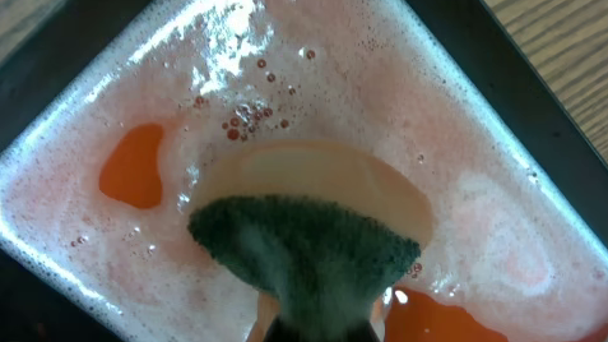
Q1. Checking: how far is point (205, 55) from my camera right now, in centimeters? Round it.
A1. 16 cm

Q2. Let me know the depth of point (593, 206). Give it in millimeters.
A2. 166 mm

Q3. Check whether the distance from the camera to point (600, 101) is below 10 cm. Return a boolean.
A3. false

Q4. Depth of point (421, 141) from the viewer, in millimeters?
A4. 169 mm

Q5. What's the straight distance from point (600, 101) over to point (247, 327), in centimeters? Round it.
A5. 19 cm

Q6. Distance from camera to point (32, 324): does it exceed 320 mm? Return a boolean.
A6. false

